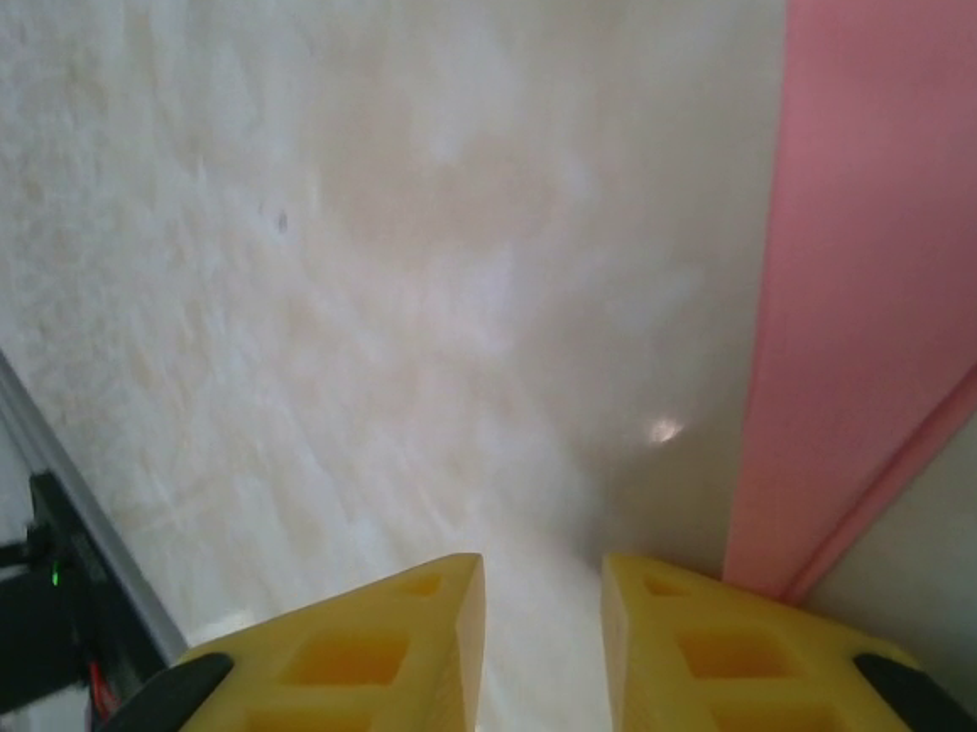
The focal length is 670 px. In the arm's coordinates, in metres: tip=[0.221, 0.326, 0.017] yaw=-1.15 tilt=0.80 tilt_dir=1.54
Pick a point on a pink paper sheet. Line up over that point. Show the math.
Pink paper sheet: at (925, 254)
Going straight down, the gripper lands at: (579, 566)
Gap right in the picture ~ 0.044 m
Gap up in the picture ~ 0.046 m
Picture right, in the arm's axes = (cos(yaw), sin(yaw)) = (cos(-1.15), sin(-1.15)) = (0.408, -0.913)
Picture up, in the arm's axes = (-sin(yaw), cos(yaw)) = (0.913, 0.408)
Move = gap right * picture right + gap up * picture up = 0.044 * (0.408, -0.913) + 0.046 * (0.913, 0.408) = (0.060, -0.021) m
New position = tip + move = (0.221, 0.326) + (0.060, -0.021) = (0.281, 0.305) m
Distance to move = sqrt(0.060**2 + (-0.021)**2) = 0.064 m
Already lined up (within 0.02 m)? 0.064 >= 0.02, so no
